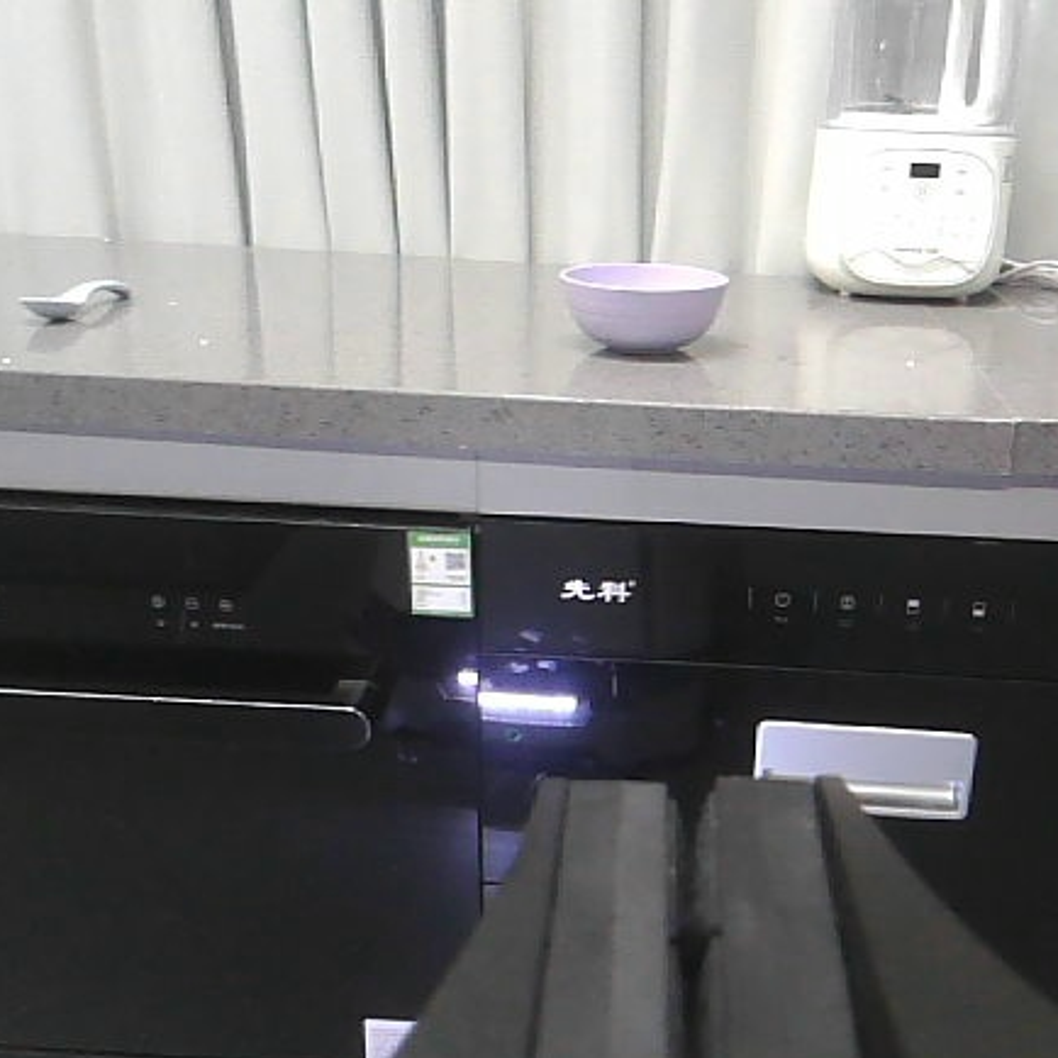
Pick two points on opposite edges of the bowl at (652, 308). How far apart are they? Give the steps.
Real size ≈ 11.3 cm
Opposite edges: (571, 308), (717, 308)
Size in pixels = 717 - 571 = 146 px
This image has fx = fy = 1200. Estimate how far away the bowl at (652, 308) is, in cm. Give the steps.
Distance = focal length · real size / size in pixels = 1200 · 11.3 / 146 = 92.9 cm
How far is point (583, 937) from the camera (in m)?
0.089
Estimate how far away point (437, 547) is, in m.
0.855
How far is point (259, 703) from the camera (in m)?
0.859
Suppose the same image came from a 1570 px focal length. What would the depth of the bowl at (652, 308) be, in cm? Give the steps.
Distance = focal length · real size / size in pixels = 1570 · 11.3 / 146 = 121.5 cm
